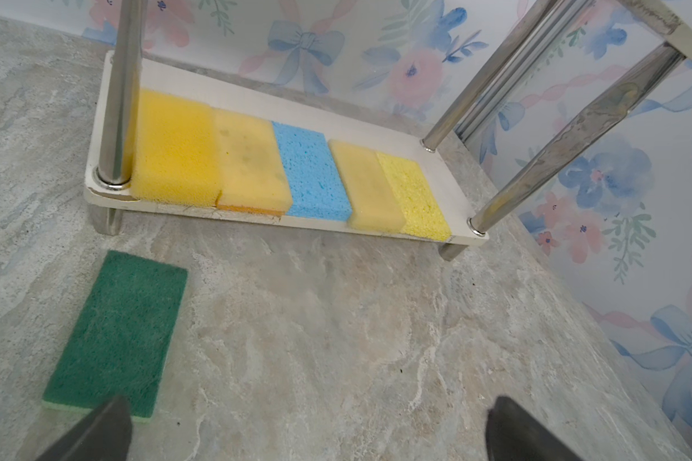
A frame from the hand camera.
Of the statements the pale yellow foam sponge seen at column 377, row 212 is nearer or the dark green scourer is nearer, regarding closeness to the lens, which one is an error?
the pale yellow foam sponge is nearer

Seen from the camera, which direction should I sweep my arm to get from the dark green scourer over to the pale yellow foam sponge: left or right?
right

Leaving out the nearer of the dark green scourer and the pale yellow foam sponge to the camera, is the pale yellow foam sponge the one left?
yes

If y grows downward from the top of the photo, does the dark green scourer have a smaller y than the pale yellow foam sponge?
no

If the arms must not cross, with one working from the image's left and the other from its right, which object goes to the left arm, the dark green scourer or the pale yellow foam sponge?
the dark green scourer

